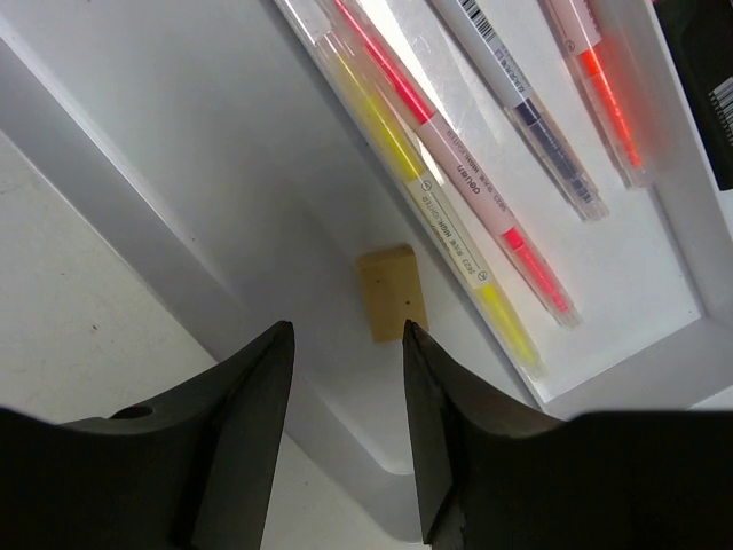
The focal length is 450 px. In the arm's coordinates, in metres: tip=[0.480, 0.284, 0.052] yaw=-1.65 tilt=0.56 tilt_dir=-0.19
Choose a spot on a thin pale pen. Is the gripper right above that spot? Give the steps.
Thin pale pen: at (521, 109)
Going straight down, the gripper lands at: (345, 299)
Error right in the picture: about 0.060 m
Error up in the picture: about 0.071 m
Picture right, in the arm's axes = (cos(yaw), sin(yaw)) = (cos(-1.65), sin(-1.65)) = (-0.079, -0.997)
Picture up, in the arm's axes = (-sin(yaw), cos(yaw)) = (0.997, -0.079)
Move = error right * picture right + error up * picture up = 0.060 * (-0.079, -0.997) + 0.071 * (0.997, -0.079) = (0.066, -0.065) m
Target = tip + move = (0.480, 0.284) + (0.066, -0.065) = (0.546, 0.219) m
Distance to move = sqrt(0.066^2 + (-0.065)^2) = 0.093 m
Lined up (within 0.02 m)? 0.093 >= 0.02, so no
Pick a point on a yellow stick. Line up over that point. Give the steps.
Yellow stick: at (395, 143)
Going straight down, the gripper lands at: (345, 299)
Error right in the picture: about 0.016 m
Error up in the picture: about 0.059 m
Picture right, in the arm's axes = (cos(yaw), sin(yaw)) = (cos(-1.65), sin(-1.65)) = (-0.079, -0.997)
Picture up, in the arm's axes = (-sin(yaw), cos(yaw)) = (0.997, -0.079)
Move = error right * picture right + error up * picture up = 0.016 * (-0.079, -0.997) + 0.059 * (0.997, -0.079) = (0.058, -0.021) m
Target = tip + move = (0.480, 0.284) + (0.058, -0.021) = (0.538, 0.263) m
Distance to move = sqrt(0.058^2 + (-0.021)^2) = 0.062 m
Lined up to begin with (within 0.02 m)? 0.062 >= 0.02, so no
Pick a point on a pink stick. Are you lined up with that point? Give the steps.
Pink stick: at (464, 172)
Going straight down, the gripper lands at: (345, 299)
Error right in the picture: about 0.041 m
Error up in the picture: about 0.050 m
Picture right, in the arm's axes = (cos(yaw), sin(yaw)) = (cos(-1.65), sin(-1.65)) = (-0.079, -0.997)
Picture up, in the arm's axes = (-sin(yaw), cos(yaw)) = (0.997, -0.079)
Move = error right * picture right + error up * picture up = 0.041 * (-0.079, -0.997) + 0.050 * (0.997, -0.079) = (0.047, -0.045) m
Target = tip + move = (0.480, 0.284) + (0.047, -0.045) = (0.527, 0.239) m
Distance to move = sqrt(0.047^2 + (-0.045)^2) = 0.065 m
Lined up (within 0.02 m)? 0.065 >= 0.02, so no
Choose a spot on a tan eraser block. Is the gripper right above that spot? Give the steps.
Tan eraser block: at (391, 293)
Going straight down, the gripper lands at: (345, 299)
Error right in the picture: about 0.017 m
Error up in the picture: about 0.006 m
Picture right, in the arm's axes = (cos(yaw), sin(yaw)) = (cos(-1.65), sin(-1.65)) = (-0.079, -0.997)
Picture up, in the arm's axes = (-sin(yaw), cos(yaw)) = (0.997, -0.079)
Move = error right * picture right + error up * picture up = 0.017 * (-0.079, -0.997) + 0.006 * (0.997, -0.079) = (0.005, -0.017) m
Target = tip + move = (0.480, 0.284) + (0.005, -0.017) = (0.485, 0.267) m
Distance to move = sqrt(0.005^2 + (-0.017)^2) = 0.018 m
Lined up (within 0.02 m)? 0.018 < 0.02, so yes
